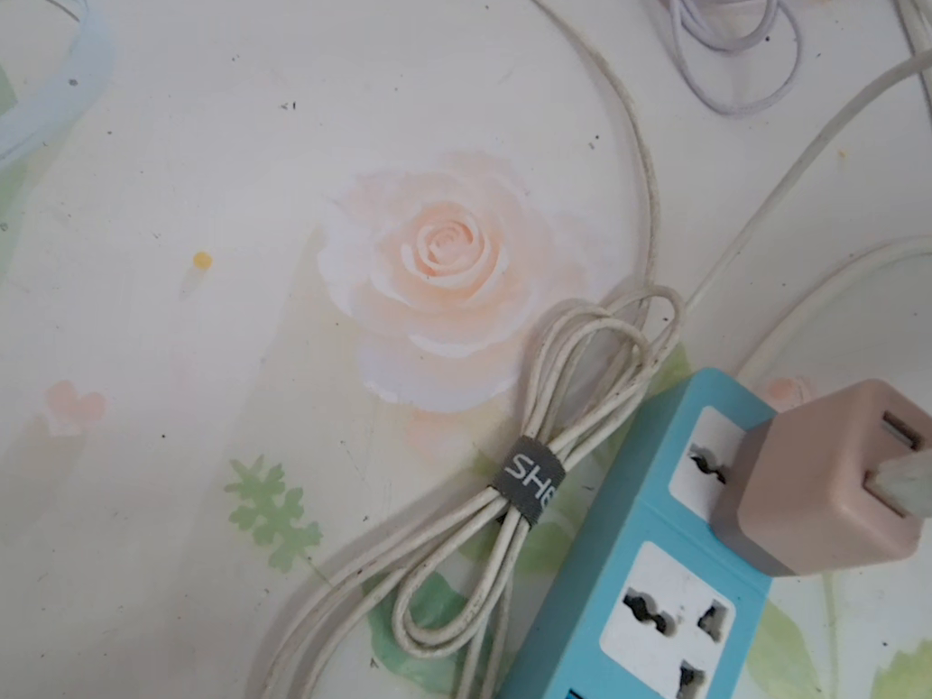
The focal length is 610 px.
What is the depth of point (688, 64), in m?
0.290
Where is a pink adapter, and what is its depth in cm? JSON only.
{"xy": [828, 484], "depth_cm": 14.8}
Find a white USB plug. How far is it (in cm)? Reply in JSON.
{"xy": [923, 471], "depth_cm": 13.7}
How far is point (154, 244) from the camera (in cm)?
20.3
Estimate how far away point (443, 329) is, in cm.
21.9
